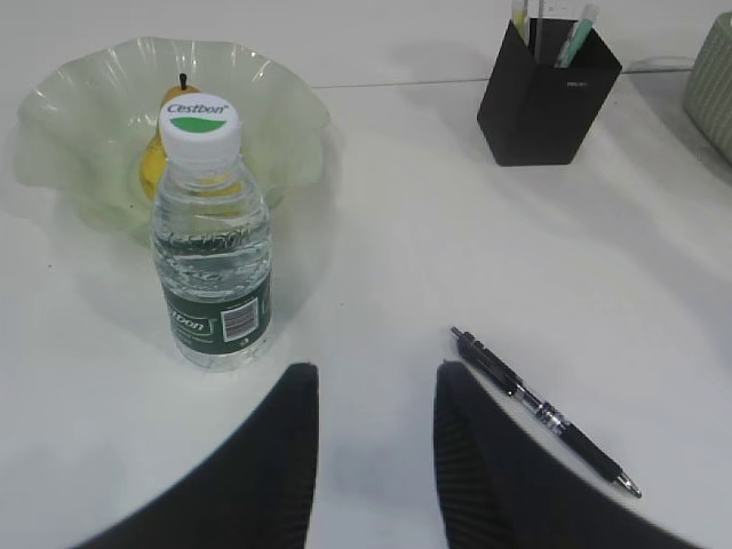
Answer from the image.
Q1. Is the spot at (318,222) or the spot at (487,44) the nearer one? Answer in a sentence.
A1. The spot at (318,222) is in front.

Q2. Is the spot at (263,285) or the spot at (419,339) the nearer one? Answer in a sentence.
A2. The spot at (263,285) is in front.

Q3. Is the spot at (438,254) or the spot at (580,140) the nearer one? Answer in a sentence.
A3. The spot at (438,254) is in front.

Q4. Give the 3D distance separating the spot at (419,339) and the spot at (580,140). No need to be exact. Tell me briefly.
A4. Roughly 25 cm in a straight line.

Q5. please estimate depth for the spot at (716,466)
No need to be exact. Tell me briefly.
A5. 35 cm.

